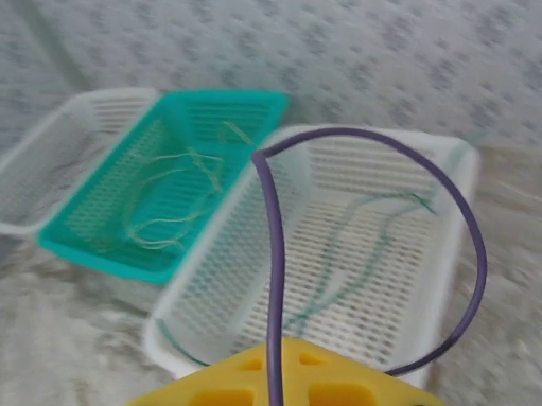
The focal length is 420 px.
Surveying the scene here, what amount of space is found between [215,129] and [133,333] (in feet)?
1.211

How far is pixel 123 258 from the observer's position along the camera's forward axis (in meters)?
0.640

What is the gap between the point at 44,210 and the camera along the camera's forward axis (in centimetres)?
79.2

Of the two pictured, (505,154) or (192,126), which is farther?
(192,126)

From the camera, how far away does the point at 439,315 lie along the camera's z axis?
339 mm

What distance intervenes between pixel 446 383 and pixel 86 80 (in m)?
0.859

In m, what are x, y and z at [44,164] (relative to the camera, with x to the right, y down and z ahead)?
(-0.449, -0.076, 0.819)

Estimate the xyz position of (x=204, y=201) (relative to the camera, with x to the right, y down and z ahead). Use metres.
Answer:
(-0.108, -0.002, 0.672)

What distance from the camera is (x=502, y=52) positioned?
512 millimetres

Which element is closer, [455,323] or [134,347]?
[455,323]

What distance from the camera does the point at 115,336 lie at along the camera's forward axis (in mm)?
551

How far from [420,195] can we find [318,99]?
25.1 centimetres

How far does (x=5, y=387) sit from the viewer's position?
21.52 inches

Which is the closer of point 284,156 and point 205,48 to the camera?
point 284,156

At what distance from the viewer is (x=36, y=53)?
80.7 cm

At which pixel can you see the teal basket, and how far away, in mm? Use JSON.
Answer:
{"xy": [93, 257], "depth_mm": 511}

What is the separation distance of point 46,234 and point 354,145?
1.436ft

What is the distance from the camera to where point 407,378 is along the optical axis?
1.036 ft
